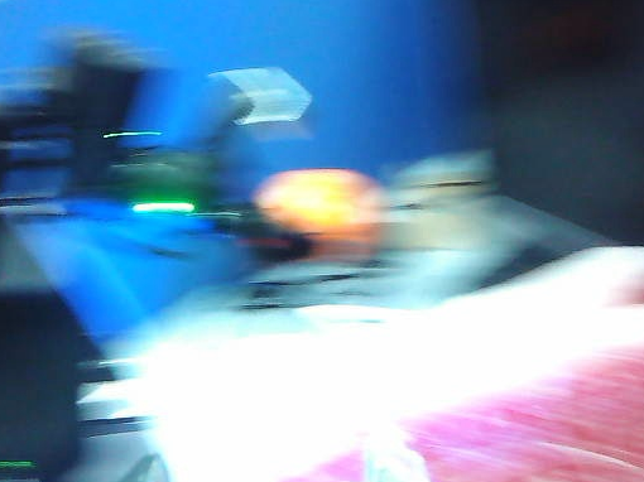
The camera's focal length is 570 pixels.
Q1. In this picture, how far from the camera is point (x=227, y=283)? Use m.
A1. 0.798 m from the camera.

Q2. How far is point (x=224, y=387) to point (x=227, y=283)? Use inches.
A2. Roughly 6.2 in.

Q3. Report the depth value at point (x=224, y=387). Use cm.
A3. It's 69.4 cm away.

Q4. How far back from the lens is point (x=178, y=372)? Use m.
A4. Estimated at 0.733 m.

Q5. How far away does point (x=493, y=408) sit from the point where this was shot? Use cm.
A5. About 27.8 cm from the camera.

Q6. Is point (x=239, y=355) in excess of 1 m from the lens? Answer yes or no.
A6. No

